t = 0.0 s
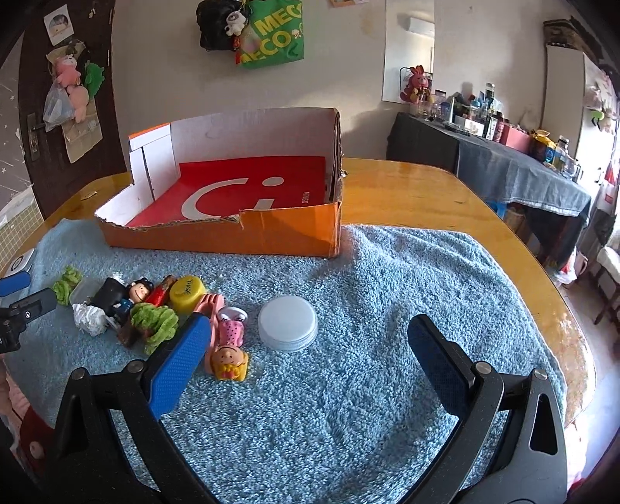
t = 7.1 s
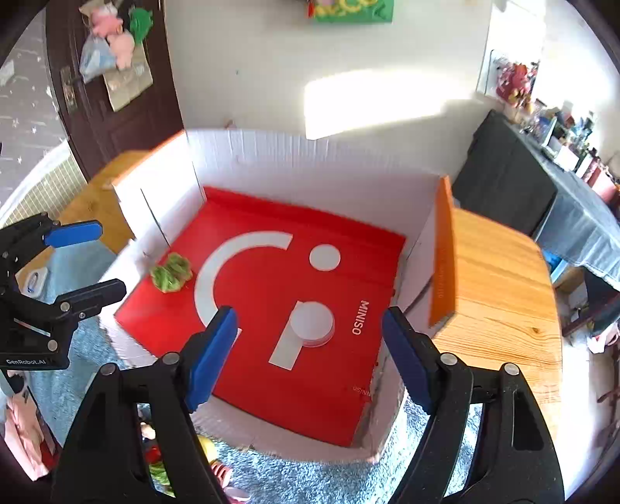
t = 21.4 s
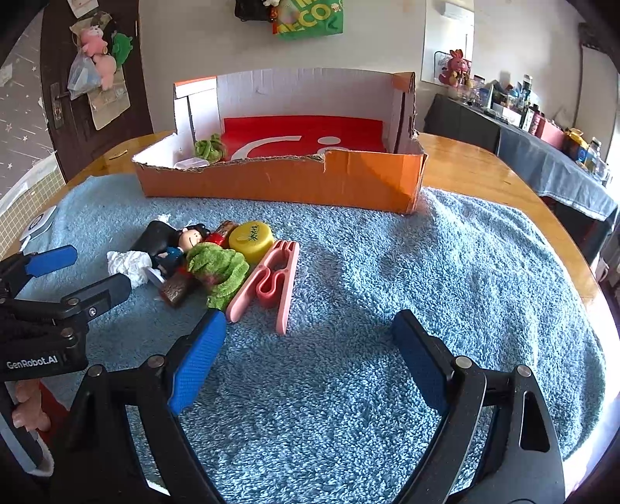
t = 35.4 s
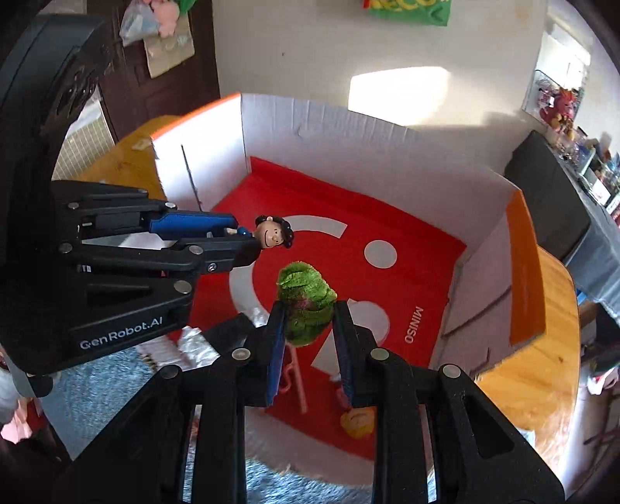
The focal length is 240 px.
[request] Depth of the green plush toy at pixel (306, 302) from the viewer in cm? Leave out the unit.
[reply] 11.6
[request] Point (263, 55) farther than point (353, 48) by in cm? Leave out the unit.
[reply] 18.7
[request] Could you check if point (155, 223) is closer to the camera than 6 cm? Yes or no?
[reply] no
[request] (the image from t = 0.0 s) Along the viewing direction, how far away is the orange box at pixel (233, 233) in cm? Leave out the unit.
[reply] 18.8
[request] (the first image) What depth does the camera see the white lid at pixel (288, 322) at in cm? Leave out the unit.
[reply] 14.7
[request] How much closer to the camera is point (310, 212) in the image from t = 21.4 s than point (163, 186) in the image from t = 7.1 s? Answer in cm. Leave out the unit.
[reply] 3.9
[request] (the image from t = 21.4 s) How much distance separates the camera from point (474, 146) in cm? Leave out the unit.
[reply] 38.9
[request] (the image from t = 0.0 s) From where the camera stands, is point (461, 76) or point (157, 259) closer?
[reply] point (157, 259)
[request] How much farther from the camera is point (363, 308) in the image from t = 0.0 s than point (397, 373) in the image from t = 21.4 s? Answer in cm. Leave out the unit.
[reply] 6.9
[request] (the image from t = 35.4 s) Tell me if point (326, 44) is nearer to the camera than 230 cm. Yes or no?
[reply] yes
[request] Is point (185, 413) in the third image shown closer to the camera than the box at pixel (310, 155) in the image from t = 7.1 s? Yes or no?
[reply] yes
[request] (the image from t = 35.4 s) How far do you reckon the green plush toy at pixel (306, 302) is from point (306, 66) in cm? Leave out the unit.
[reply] 139.5
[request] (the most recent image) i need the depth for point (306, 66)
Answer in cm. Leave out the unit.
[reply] 105.0
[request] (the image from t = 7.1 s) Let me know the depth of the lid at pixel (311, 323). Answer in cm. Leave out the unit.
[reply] 19.4
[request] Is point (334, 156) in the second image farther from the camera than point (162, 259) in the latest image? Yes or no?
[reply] yes
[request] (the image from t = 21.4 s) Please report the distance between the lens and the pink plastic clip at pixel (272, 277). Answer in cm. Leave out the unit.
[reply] 12.9
